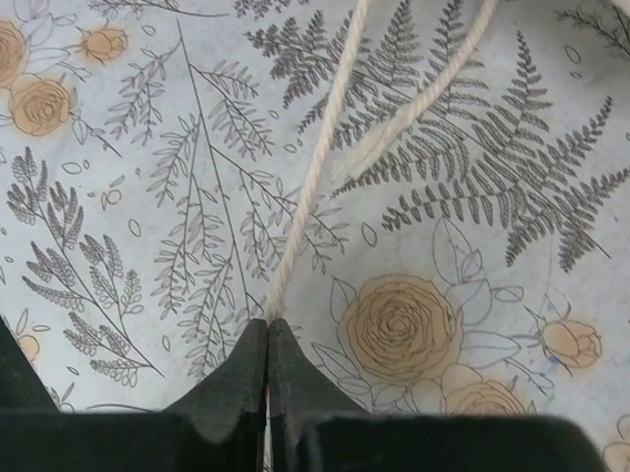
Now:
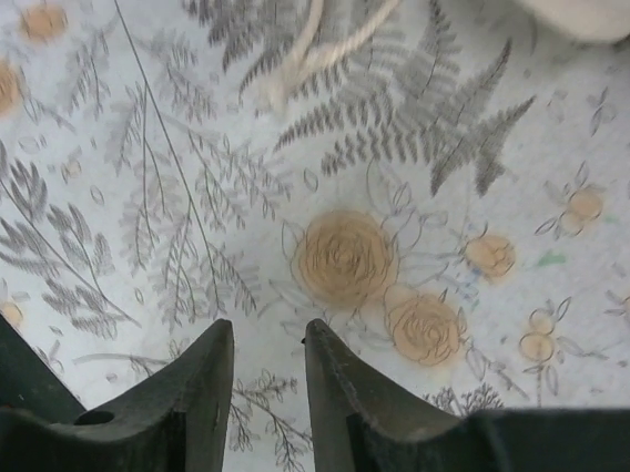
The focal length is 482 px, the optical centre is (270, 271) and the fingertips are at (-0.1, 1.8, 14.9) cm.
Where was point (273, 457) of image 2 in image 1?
out of view
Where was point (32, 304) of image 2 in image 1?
[52, 338]
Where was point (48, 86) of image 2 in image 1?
[99, 109]
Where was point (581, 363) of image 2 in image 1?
out of view
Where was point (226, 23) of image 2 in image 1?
[292, 59]
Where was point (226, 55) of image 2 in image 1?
[289, 92]
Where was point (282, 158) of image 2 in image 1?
[339, 208]
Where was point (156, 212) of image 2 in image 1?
[195, 252]
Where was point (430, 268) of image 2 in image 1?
[499, 350]
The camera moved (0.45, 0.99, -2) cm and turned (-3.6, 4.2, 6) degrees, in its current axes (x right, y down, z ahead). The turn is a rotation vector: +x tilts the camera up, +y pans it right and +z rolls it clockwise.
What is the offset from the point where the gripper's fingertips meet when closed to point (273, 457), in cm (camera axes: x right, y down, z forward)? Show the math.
Match in image 1: out of view, so can't triangulate
Depth by eye: about 18.0 cm
Right of the camera = (x - centre x) * depth / focal length = (273 - 270) * 18.0 / 482 = 0.1 cm
Down from the camera = (y - centre y) * depth / focal length = (457 - 271) * 18.0 / 482 = 6.9 cm
From the fingertips = (right, down, depth) - fingertips = (0.1, 6.9, 18.0) - (-0.1, 1.8, 14.9) = (0.2, 5.1, 3.1) cm
Is that point where the fingertips would close? no
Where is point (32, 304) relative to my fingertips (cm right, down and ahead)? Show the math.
Match in image 1: (52, 338)
Lens distortion: small
With the camera's turn undone = (52, 338) rotated by (3.6, -4.2, -6) degrees = (17, 334)
Shift in y = 334 - 304 = 30 px
Pixels from centre = 334 - 271 = 63 px
Depth = (focal length * move down - pixels from centre * move ahead) / shift = (482 * 0.99 - 63 * (-2)) / 30 = (477.18 - (-126)) / 30 = 603.18 / 30 = 20.1 cm
Right of the camera = (x - centre x) * depth / focal length = (32 - 270) * 20.1 / 482 = -9.9 cm
Down from the camera = (y - centre y) * depth / focal length = (304 - 271) * 20.1 / 482 = 1.4 cm
From the fingertips = (right, down, depth) - fingertips = (-9.9, 1.4, 20.1) - (-0.1, 1.8, 14.9) = (-9.8, -0.4, 5.2) cm
Is that point where the fingertips would close? no
